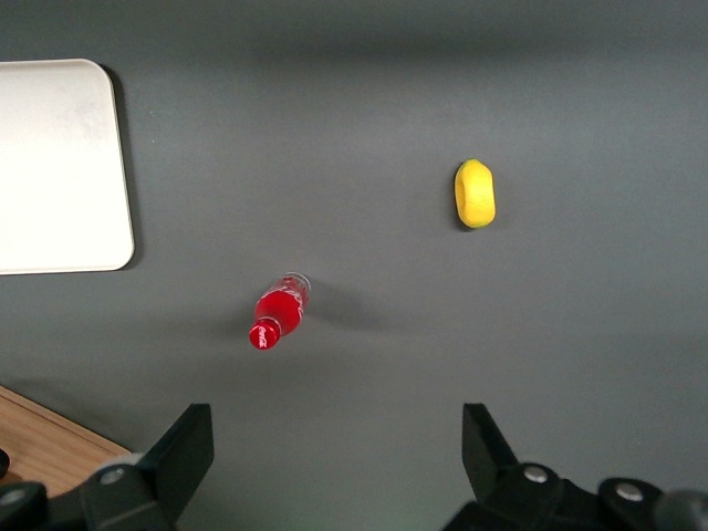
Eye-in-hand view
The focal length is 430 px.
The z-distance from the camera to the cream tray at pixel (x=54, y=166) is 56.0 centimetres.
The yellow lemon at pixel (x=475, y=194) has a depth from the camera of 51.8 centimetres.
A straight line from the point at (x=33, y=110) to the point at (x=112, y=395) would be 40.4 centimetres long.
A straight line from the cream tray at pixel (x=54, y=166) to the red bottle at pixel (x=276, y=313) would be 38.6 centimetres long.
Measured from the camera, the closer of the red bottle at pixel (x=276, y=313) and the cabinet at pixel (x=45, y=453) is the red bottle.
